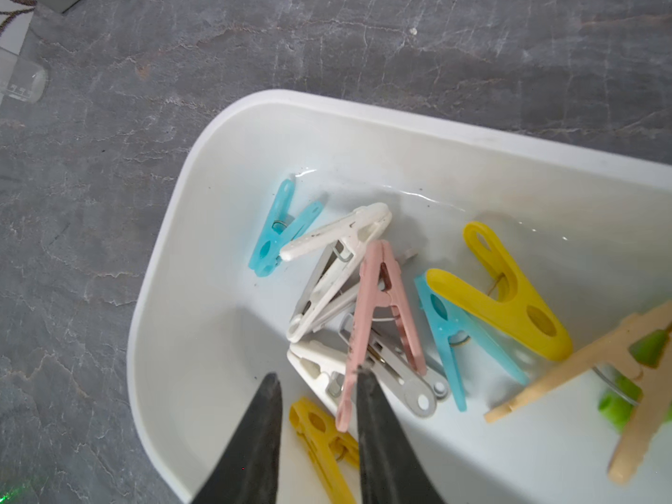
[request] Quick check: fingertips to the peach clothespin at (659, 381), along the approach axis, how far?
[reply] 8 millimetres.
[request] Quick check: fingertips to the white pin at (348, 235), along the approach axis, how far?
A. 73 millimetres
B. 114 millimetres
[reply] A.
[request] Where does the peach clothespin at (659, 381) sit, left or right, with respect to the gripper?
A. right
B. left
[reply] A.
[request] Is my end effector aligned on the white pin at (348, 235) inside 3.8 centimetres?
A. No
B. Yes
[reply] B.
